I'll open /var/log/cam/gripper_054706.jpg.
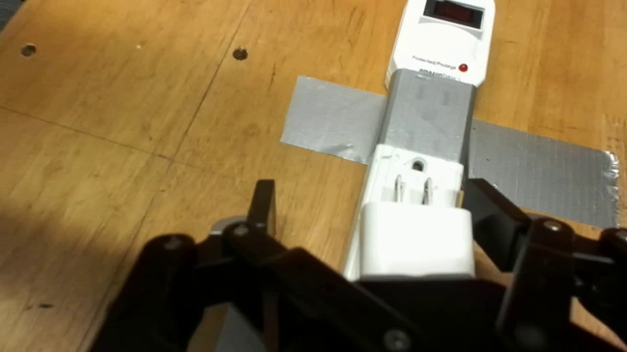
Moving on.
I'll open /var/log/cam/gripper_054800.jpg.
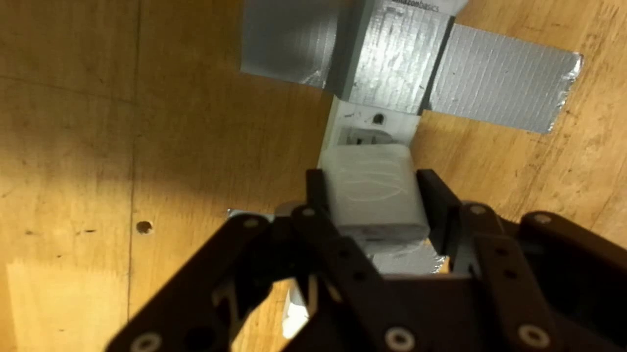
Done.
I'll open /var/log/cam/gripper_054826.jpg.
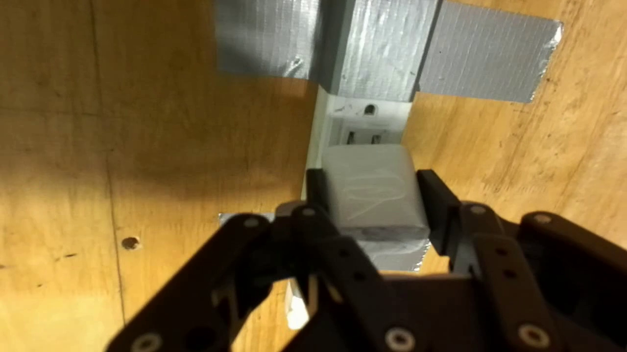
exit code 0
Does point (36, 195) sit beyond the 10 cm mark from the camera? yes
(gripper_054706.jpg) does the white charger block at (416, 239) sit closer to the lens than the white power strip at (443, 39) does yes
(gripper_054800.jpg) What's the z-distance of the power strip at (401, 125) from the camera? 18.4 cm
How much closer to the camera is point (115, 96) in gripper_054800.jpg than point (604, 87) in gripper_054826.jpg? 3.3 cm
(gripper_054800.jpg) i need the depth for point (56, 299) 24.7 cm
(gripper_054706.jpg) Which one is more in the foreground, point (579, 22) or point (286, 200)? point (286, 200)
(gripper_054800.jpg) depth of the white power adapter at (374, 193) 15.4 cm
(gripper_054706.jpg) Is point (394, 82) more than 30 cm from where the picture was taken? no
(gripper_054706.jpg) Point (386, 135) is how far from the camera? 17.9 cm
